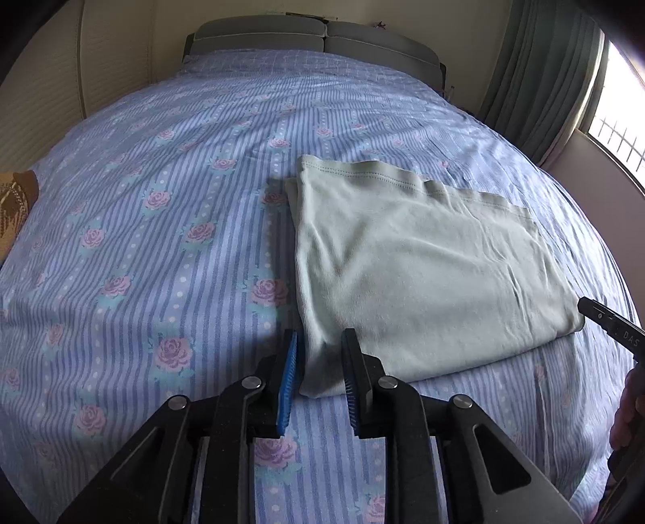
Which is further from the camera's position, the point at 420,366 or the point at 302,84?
the point at 302,84

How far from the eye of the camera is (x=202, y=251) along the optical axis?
0.148m

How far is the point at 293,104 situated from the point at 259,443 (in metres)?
0.437

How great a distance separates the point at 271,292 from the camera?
141mm

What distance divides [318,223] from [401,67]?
178.7 cm

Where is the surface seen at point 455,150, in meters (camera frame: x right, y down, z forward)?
(0.229, -0.208, 0.334)

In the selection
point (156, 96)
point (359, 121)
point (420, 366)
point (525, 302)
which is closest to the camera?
point (420, 366)

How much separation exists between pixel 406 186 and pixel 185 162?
0.212 m

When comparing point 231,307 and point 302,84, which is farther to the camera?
point 302,84

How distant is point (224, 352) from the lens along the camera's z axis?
0.381ft

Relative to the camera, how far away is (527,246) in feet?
0.693

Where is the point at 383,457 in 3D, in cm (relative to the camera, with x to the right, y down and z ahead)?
(3.2, 9.2, 9.7)

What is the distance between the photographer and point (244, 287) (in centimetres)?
13.9

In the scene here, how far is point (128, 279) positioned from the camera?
12.5 centimetres

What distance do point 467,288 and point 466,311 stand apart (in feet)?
0.060

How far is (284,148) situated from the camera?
23.3cm

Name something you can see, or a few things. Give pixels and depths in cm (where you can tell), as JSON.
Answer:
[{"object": "window", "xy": [617, 117]}, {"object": "bedspread", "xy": [161, 202], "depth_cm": 17.0}]

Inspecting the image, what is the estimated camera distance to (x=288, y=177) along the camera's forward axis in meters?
0.207
